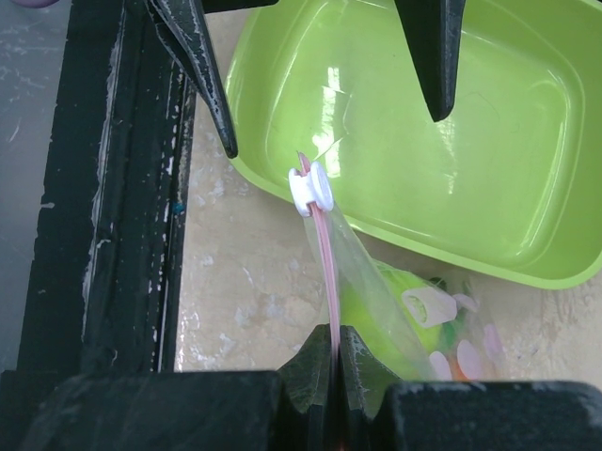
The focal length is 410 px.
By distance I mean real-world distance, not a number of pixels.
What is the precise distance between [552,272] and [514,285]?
6.3 cm

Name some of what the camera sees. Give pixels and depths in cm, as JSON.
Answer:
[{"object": "black base rail", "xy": [116, 188], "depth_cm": 39.9}, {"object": "white slider", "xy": [310, 185], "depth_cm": 11.6}]

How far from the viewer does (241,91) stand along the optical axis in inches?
13.92

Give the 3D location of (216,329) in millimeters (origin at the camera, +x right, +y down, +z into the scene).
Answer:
(-77, 96, 387)

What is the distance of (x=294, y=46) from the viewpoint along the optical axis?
1.383ft

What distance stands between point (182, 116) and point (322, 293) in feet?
0.724

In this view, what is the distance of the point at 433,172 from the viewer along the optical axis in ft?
1.334

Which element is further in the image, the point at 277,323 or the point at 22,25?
the point at 22,25

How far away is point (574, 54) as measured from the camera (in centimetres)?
39.4

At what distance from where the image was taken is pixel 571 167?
399 millimetres

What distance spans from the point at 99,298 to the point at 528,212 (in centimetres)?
42.4

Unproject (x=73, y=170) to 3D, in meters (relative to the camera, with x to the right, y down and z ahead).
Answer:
(-0.208, -0.051, 0.399)

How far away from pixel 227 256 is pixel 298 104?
167 millimetres

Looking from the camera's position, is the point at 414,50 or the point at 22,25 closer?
the point at 414,50

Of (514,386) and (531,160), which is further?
(531,160)

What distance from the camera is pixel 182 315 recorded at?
0.389 metres

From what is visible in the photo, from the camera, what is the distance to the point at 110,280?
1.270 feet

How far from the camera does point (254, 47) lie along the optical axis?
1.172 ft
